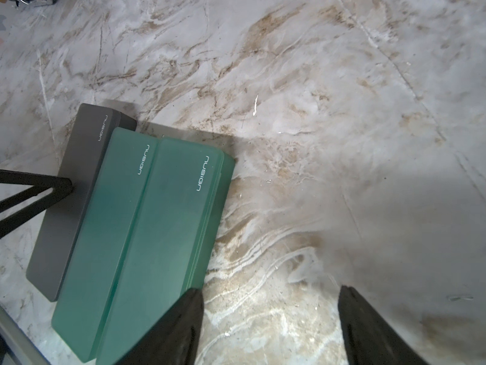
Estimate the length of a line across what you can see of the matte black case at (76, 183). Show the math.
True span ~ 19.9 cm
Edge pixels: (31, 282), (111, 109)
Span in pixels = sqrt((111 - 31)**2 + (282 - 109)**2) = 191 px
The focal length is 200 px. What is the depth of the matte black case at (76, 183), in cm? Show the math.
Distance from the camera = focal length * true span / span in pixels = 200 * 19.9 / 191 = 20.8 cm
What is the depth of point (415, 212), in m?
0.131
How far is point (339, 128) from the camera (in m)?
0.156
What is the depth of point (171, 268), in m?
0.160
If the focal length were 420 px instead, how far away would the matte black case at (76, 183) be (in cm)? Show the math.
Distance from the camera = focal length * true span / span in pixels = 420 * 19.9 / 191 = 43.8 cm
